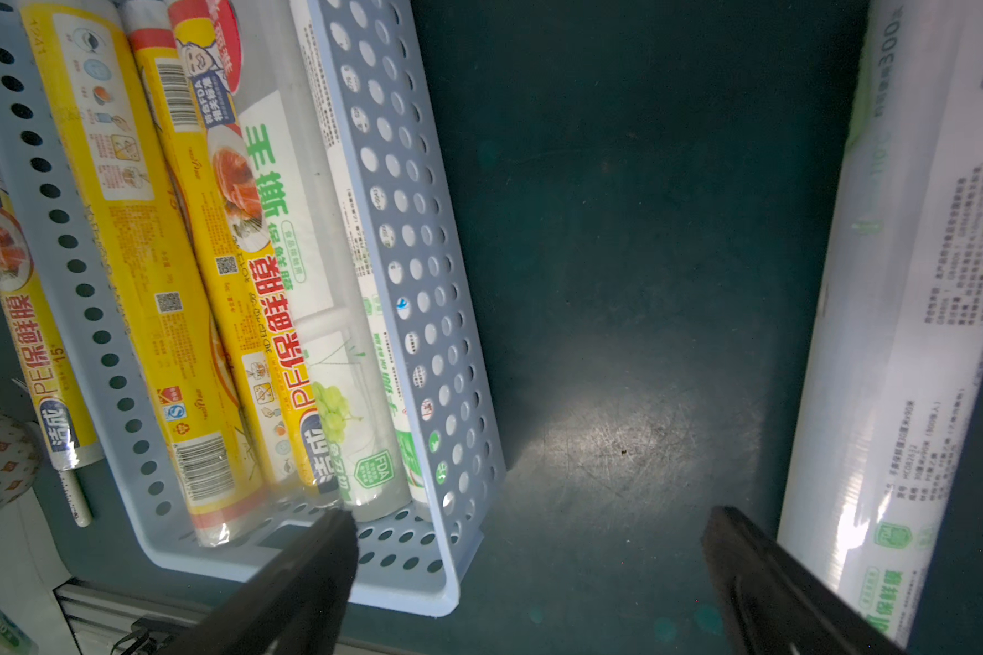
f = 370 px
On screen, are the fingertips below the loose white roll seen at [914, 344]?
yes
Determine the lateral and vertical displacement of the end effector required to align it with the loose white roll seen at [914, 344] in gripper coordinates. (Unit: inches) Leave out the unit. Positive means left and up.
[-5.2, 1.0]
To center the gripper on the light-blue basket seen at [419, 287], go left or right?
left
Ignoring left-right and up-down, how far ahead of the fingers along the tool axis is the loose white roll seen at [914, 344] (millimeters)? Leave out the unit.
52
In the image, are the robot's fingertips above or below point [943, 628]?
above
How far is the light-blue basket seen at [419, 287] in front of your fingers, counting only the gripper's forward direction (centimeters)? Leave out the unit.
9.8
